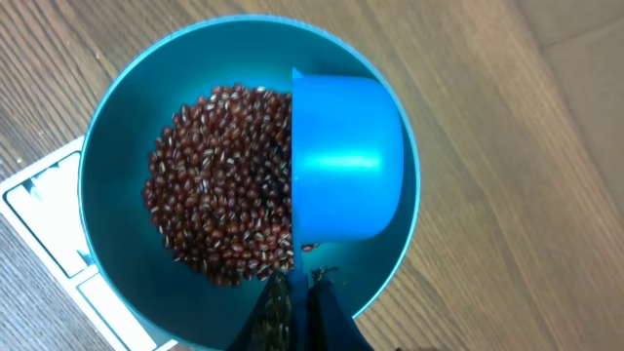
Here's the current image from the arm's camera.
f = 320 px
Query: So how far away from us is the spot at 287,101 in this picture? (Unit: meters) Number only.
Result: 0.208
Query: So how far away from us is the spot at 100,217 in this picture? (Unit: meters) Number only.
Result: 0.146
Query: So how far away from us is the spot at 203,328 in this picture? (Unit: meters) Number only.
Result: 0.159
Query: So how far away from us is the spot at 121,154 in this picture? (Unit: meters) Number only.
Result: 0.162
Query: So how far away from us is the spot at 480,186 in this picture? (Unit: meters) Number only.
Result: 0.321
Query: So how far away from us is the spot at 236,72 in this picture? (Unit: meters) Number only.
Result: 0.193
